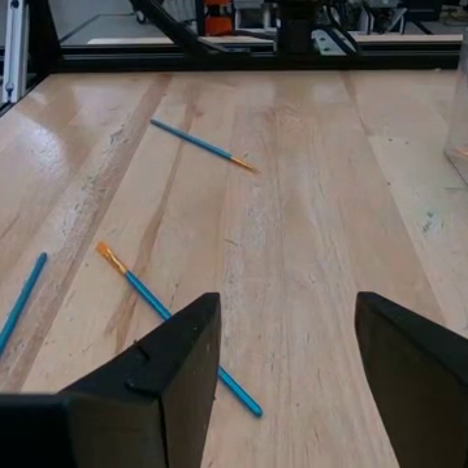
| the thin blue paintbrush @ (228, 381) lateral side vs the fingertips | left |
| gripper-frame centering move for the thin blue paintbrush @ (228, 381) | left by 2.1 cm and down by 9.1 cm |
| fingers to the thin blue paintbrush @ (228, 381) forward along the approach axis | 8.1 cm |
